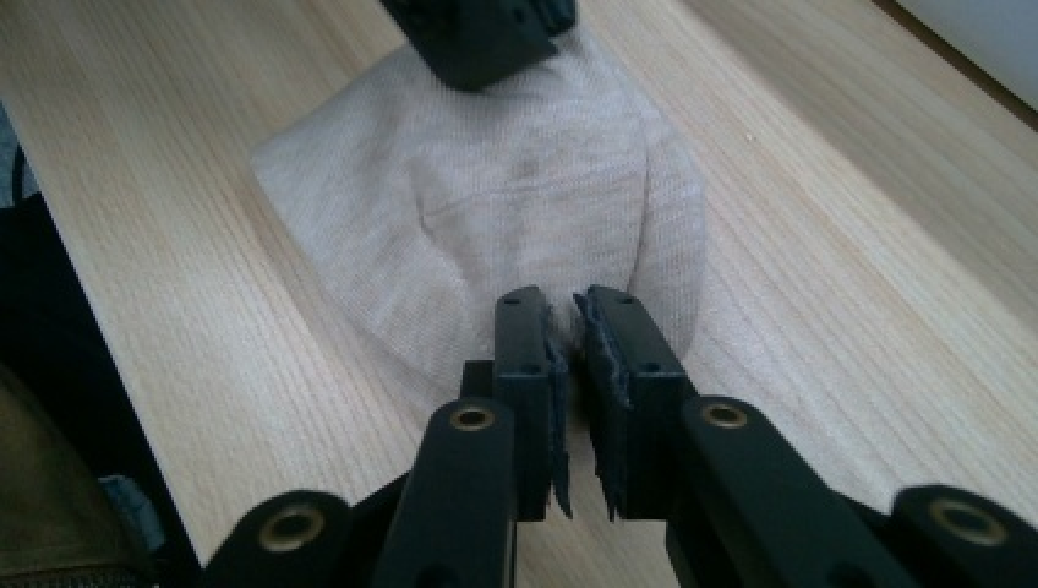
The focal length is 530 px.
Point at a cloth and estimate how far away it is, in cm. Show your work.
Position in the image: (456, 197)
Edge pixels: (297, 240), (698, 175)
Apparent span = √((698 − 297)² + (240 − 175)²) = 406 px
Actual span ≈ 7.7 cm
Depth = focal length × actual span / apparent span = 530 × 7.7 / 406 = 10.1 cm
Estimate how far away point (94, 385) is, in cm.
20.0
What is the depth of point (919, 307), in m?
0.122
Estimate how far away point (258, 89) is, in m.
0.147
